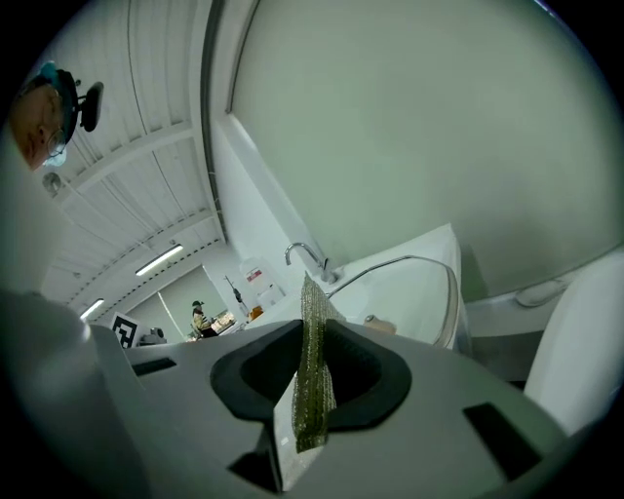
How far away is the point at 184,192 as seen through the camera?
6.472 feet

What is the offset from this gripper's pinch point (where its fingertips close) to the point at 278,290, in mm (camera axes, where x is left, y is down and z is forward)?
(451, 504, 1715)

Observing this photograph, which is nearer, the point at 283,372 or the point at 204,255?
the point at 283,372

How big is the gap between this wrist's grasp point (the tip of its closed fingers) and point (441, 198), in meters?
0.554

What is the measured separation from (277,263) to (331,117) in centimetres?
124.3

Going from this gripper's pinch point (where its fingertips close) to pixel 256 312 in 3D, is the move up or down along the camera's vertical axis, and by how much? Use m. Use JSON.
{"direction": "down", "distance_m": 0.993}

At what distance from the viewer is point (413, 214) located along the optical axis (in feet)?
1.582

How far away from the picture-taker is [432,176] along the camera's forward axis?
377 millimetres

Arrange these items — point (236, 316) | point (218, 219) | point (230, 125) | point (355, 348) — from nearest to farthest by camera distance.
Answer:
point (355, 348)
point (230, 125)
point (218, 219)
point (236, 316)

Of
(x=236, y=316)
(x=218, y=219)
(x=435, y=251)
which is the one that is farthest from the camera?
(x=236, y=316)

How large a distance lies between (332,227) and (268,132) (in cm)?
81.4

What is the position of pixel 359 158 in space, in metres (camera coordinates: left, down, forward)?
(-0.185, -0.366, 0.536)

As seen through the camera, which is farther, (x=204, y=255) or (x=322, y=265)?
(x=204, y=255)

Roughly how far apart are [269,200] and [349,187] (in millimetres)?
589

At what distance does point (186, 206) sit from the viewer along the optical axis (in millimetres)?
2255

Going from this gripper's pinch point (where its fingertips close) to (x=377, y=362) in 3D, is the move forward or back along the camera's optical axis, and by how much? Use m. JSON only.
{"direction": "back", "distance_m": 0.049}

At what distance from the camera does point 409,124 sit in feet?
1.128

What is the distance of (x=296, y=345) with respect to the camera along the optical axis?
9.7 centimetres

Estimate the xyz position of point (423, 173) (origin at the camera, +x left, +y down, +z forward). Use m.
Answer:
(-0.364, -0.245, 0.394)

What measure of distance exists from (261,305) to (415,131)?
2045 mm

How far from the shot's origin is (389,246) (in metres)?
0.621

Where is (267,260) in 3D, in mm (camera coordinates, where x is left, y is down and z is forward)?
(545, 154, 1680)

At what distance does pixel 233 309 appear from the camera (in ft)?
11.970

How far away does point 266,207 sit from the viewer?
98.8cm

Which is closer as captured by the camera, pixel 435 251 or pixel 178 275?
pixel 435 251

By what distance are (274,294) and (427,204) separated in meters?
1.794

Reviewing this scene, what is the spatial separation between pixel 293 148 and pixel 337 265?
30.98 inches
